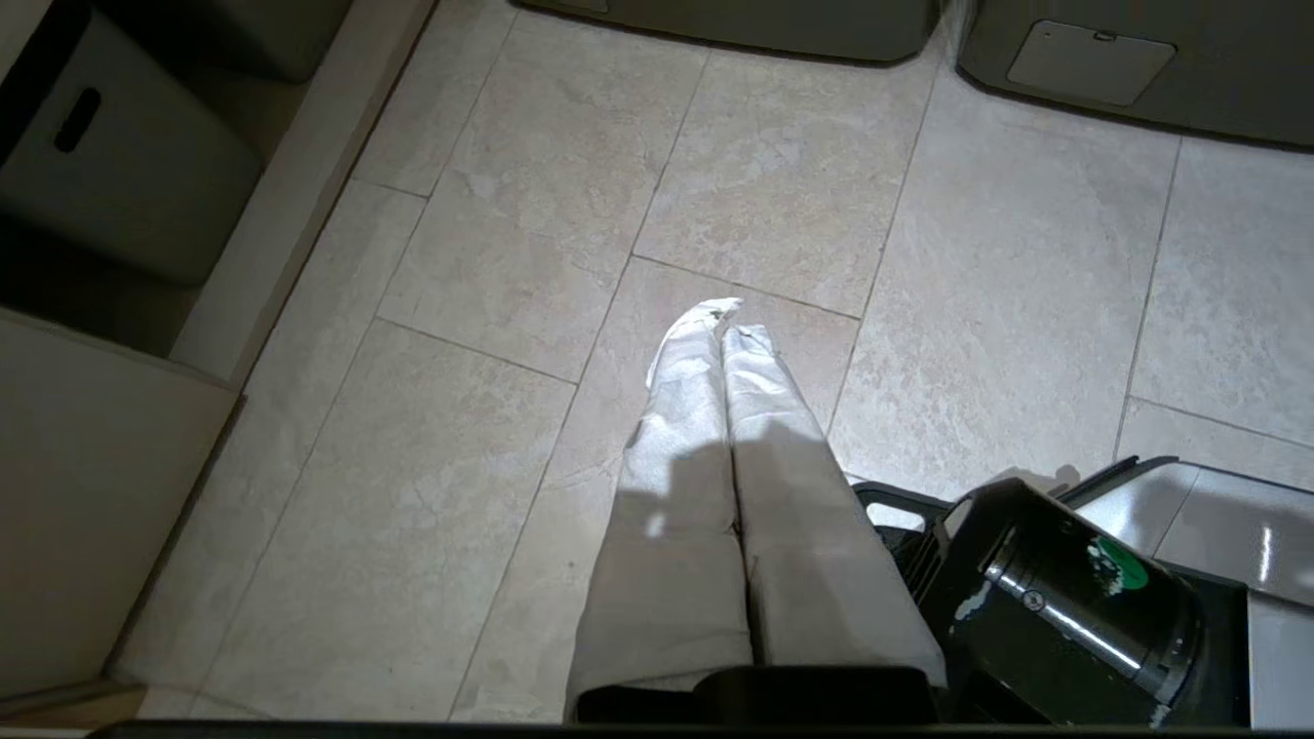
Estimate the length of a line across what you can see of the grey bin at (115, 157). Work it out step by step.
Real size ≈ 24.9 cm
Edges: (71, 242), (163, 68)
Size in the image = √((163 - 71)² + (242 - 68)²) = 197 px
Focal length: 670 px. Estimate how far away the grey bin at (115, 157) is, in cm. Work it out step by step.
Depth = focal length · real size / size in the image = 670 · 24.9 / 197 = 84.7 cm
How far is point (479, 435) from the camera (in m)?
0.941
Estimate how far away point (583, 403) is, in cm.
93.6
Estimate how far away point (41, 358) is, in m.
0.707
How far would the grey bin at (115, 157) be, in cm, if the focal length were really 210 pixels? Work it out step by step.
Depth = focal length · real size / size in the image = 210 · 24.9 / 197 = 26.5 cm
